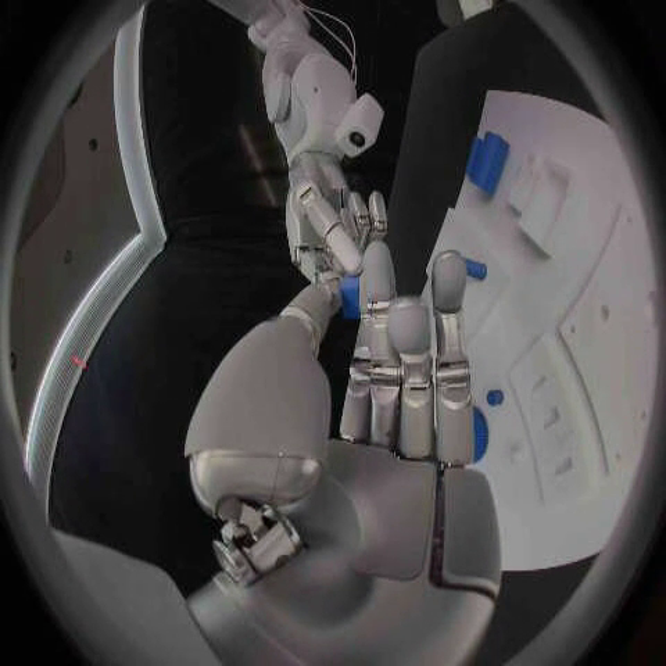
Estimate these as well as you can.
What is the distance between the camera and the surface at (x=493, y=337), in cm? 16.8cm
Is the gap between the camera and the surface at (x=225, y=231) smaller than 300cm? Yes
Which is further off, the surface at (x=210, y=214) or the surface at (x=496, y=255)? The surface at (x=210, y=214)
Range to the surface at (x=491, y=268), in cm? 16.9cm
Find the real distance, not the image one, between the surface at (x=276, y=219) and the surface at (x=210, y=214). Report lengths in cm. 48.5cm
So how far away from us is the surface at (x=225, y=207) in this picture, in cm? 99.2cm
